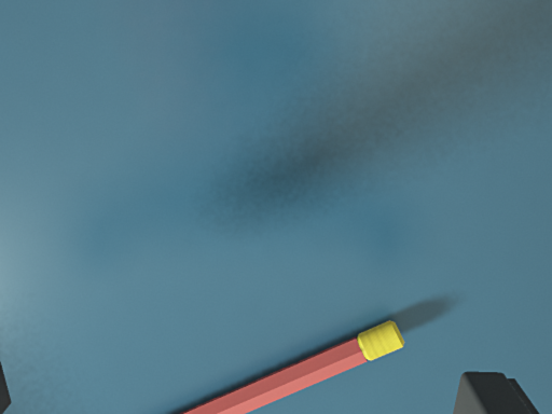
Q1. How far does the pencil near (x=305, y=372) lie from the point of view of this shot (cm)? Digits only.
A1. 11.6

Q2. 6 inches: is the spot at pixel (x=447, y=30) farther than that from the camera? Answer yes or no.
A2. no

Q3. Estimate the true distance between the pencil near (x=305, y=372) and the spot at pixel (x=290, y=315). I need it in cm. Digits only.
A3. 1.6

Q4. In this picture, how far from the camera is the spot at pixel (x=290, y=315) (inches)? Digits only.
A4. 4.6

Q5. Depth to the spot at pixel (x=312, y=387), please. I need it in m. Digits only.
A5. 0.126

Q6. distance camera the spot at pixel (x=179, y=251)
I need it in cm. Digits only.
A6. 11.0

